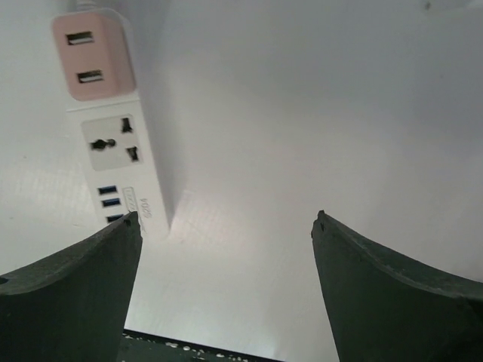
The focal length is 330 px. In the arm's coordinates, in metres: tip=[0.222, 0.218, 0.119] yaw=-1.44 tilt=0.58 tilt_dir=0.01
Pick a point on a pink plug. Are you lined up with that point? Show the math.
Pink plug: pixel (93, 56)
Where the gripper would land: (217, 158)
Error right in the image ≈ -0.063 m
Error up in the image ≈ 0.071 m
Image right, in the arm's axes = (cos(yaw), sin(yaw)) = (cos(-1.44), sin(-1.44)) = (0.130, -0.991)
Image up, in the arm's axes = (-sin(yaw), cos(yaw)) = (0.991, 0.130)
Move = error right * image right + error up * image up = -0.063 * (0.130, -0.991) + 0.071 * (0.991, 0.130) = (0.062, 0.072) m
Goal = tip + move = (0.222, 0.218) + (0.062, 0.072) = (0.284, 0.290) m
Distance to move = sqrt(0.062^2 + 0.072^2) = 0.095 m
Lined up (within 0.02 m)? 0.095 >= 0.02, so no
